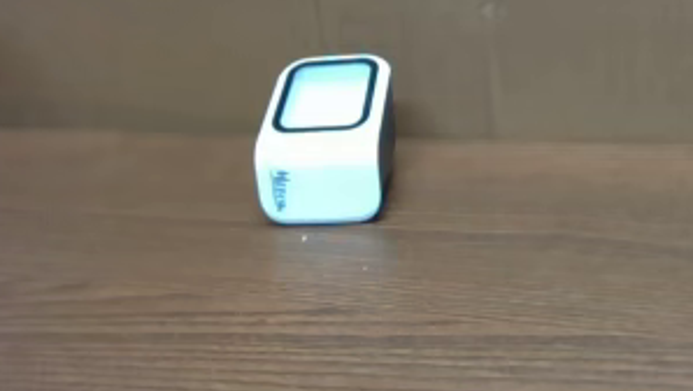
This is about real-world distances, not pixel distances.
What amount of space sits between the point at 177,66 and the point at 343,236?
31.6 cm

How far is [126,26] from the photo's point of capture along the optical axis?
0.757m

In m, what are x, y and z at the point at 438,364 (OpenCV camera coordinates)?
(0.049, 0.087, 0.391)

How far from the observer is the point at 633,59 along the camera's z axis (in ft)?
1.862

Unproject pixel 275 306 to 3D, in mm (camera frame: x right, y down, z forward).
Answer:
(-41, 67, 466)

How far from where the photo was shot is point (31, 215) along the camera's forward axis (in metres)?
0.640

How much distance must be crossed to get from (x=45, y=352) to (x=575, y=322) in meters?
0.304

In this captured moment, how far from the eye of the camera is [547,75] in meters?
0.602

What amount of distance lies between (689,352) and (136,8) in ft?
1.935

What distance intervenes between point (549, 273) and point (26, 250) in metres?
0.382

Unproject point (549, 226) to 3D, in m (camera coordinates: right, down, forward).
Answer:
(0.138, 0.021, 0.497)

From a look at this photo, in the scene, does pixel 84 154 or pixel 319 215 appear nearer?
pixel 319 215

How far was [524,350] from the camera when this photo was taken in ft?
1.276

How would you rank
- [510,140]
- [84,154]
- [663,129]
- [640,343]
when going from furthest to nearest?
[84,154]
[510,140]
[663,129]
[640,343]

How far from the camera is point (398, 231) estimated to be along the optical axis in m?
0.522

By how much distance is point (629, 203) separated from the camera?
0.507 meters

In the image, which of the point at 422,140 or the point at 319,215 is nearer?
the point at 319,215

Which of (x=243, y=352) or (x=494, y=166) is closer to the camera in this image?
(x=243, y=352)

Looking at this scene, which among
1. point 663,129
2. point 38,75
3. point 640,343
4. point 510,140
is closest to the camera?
point 640,343

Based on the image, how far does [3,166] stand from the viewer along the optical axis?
75.4 cm

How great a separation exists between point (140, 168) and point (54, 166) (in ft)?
0.312

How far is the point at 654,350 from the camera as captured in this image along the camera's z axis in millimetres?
372

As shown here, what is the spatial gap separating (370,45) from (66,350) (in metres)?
0.347
